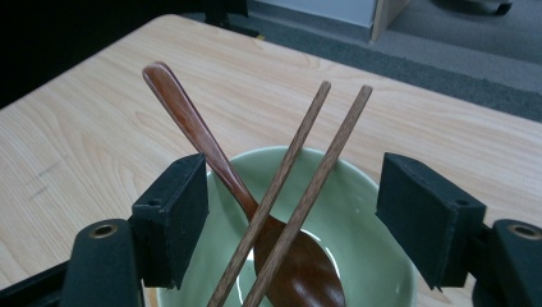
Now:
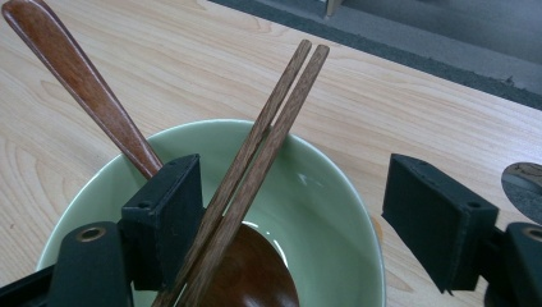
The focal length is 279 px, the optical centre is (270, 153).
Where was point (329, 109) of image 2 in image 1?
[372, 136]
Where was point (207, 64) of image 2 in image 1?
[265, 97]
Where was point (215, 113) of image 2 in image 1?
[272, 138]
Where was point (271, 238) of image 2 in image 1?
[323, 245]
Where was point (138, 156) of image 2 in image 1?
[224, 174]
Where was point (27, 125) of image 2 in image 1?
[126, 147]
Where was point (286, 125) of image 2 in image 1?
[337, 152]
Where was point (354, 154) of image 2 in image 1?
hidden
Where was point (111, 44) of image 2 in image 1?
[187, 80]
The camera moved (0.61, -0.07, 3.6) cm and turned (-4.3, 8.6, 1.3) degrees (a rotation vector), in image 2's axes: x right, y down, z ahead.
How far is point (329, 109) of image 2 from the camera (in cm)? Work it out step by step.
Match in image 1: (372, 136)
Lens distortion: small
Corrected for the turn = (372, 136) rotated by (4.3, -8.6, -1.3) degrees = (327, 114)
Disparity in y = 114 - 109 = 5 px, too small to triangulate
Depth by eye: about 22.8 cm
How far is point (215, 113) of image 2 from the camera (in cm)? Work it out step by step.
Match in image 1: (272, 138)
Lens distortion: small
Corrected for the turn = (272, 138) rotated by (4.3, -8.6, -1.3) degrees = (229, 117)
Disparity in x = 229 - 215 = 14 px
Pixels from centre = 229 - 270 = -41 px
Depth = (focal length * move right - pixels from centre * move ahead) / disparity = (279 * 0.61 - (-41) * 3.6) / 14 = (170.19 - (-147.6)) / 14 = 317.79 / 14 = 22.7 cm
